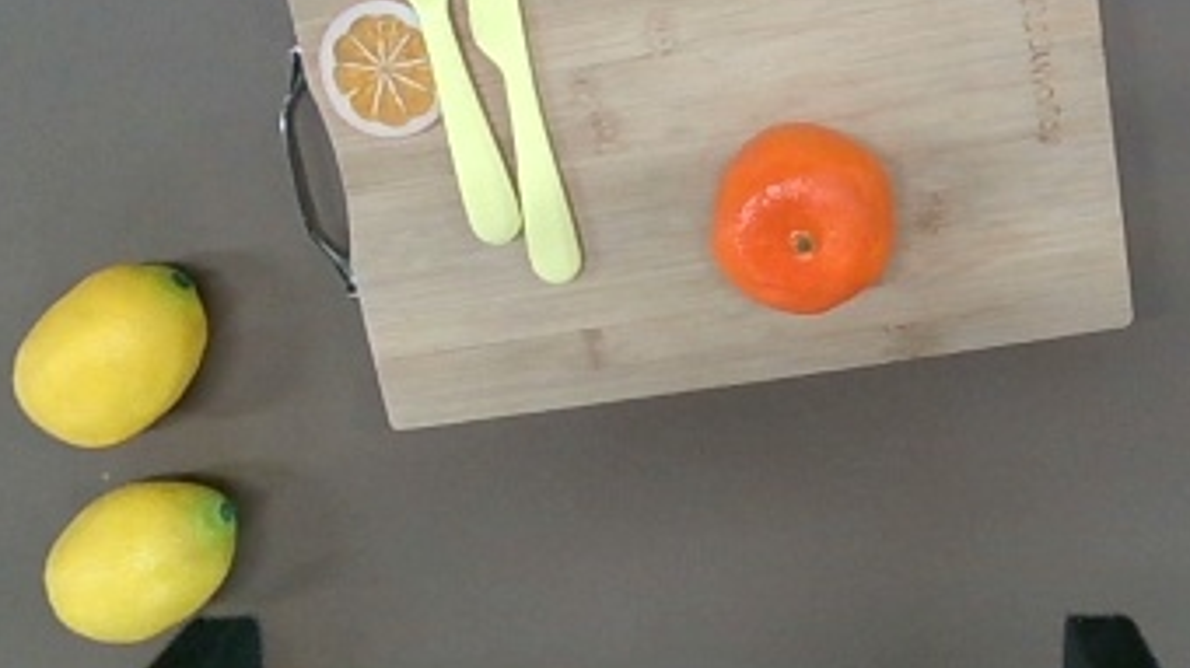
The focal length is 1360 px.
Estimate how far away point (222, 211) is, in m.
0.590
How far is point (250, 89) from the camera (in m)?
0.578
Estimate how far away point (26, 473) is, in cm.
61.9
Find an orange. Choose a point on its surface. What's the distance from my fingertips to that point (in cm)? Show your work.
Where the fingertips would meet: pixel (668, 646), depth ≈ 16.4 cm
Orange: pixel (806, 208), depth ≈ 50.9 cm
Forward = object depth - fingertip depth = 50.9 - 16.4 = 34.5 cm
Right of the fingertips ≈ 3.0 cm
Down from the fingertips ≈ -3.4 cm
Distance = √(forward² + right² + down²) = √(34.5² + 3.0² + (-3.4)²) = 34.8 cm
